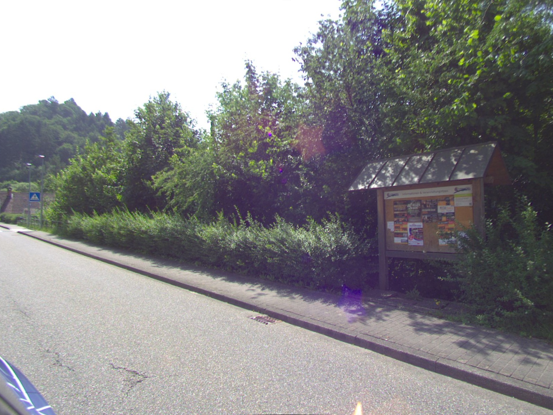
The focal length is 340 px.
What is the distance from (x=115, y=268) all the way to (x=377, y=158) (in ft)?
27.4

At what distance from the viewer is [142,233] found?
12.3 meters

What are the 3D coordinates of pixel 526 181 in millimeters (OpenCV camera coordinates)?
(5005, -511, 6723)

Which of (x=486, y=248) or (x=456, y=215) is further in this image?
(x=456, y=215)

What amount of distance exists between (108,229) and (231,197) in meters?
7.35

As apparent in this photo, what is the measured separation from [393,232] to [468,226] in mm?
1409

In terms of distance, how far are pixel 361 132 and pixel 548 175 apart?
3748 millimetres

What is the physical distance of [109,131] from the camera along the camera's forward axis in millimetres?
24937

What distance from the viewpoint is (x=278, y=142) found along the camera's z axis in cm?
1184

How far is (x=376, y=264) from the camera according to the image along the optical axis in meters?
8.17

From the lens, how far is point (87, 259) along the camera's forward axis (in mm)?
12978

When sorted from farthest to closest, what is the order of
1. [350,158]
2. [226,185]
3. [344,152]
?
[226,185] > [350,158] > [344,152]

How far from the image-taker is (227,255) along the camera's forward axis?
8.66m

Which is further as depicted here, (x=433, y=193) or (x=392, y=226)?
(x=392, y=226)

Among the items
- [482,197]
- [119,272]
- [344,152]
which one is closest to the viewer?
[482,197]

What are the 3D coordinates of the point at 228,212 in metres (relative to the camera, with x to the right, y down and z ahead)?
(-1.73, 0.17, 12.72)

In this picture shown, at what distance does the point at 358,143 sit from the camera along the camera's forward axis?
864 cm

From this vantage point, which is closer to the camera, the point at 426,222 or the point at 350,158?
the point at 426,222

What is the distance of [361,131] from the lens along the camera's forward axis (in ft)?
26.1

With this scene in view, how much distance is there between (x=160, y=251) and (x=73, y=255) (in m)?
5.48

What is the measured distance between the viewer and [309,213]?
10261 millimetres

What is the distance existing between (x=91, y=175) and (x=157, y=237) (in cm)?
1532

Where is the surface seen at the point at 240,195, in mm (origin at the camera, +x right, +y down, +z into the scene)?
(-1250, -412, 11919)
